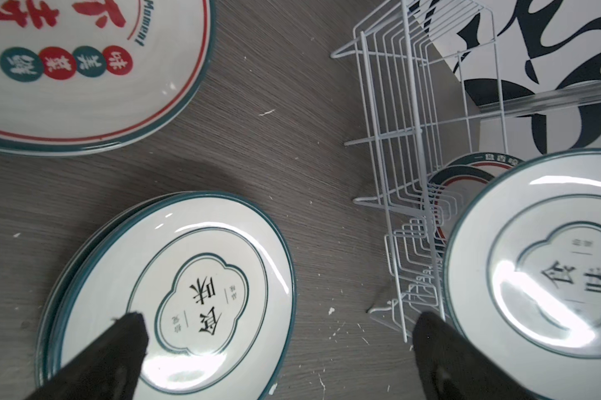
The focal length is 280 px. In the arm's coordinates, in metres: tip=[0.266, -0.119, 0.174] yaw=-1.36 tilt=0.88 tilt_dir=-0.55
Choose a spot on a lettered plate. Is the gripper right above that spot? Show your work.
Lettered plate: at (195, 265)
Spot straight below the gripper: (159, 270)
Error right in the image ≈ 0.027 m
Error up in the image ≈ -0.001 m
Image right, in the arm's axes = (cos(yaw), sin(yaw)) = (cos(-1.36), sin(-1.36)) = (0.209, -0.978)
Image up, in the arm's axes = (-sin(yaw), cos(yaw)) = (0.978, 0.209)
Move = error right × image right + error up × image up = 0.027 × (0.209, -0.978) + (-0.001) × (0.978, 0.209) = (0.005, -0.027) m
New position = tip + move = (0.266, -0.119) + (0.005, -0.027) = (0.271, -0.146) m
Length of the move = √(0.005² + (-0.027)²) = 0.027 m
Lined up (within 0.02 m)? 0.027 ≥ 0.02, so no
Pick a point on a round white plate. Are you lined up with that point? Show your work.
Round white plate: at (39, 42)
Spot straight below the gripper: (159, 270)
Error right in the image ≈ -0.072 m
Error up in the image ≈ 0.127 m
Image right, in the arm's axes = (cos(yaw), sin(yaw)) = (cos(-1.36), sin(-1.36)) = (0.209, -0.978)
Image up, in the arm's axes = (-sin(yaw), cos(yaw)) = (0.978, 0.209)
Move = error right × image right + error up × image up = -0.072 × (0.209, -0.978) + 0.127 × (0.978, 0.209) = (0.109, 0.097) m
New position = tip + move = (0.266, -0.119) + (0.109, 0.097) = (0.375, -0.022) m
Length of the move = √(0.109² + 0.097²) = 0.146 m
Lined up (within 0.02 m)? 0.146 ≥ 0.02, so no
